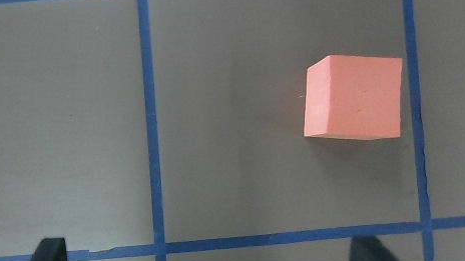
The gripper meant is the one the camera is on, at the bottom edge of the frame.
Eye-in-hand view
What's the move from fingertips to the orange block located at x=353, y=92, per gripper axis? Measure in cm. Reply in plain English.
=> 13 centimeters to the right, 3 centimeters up and 23 centimeters forward in the gripper frame.
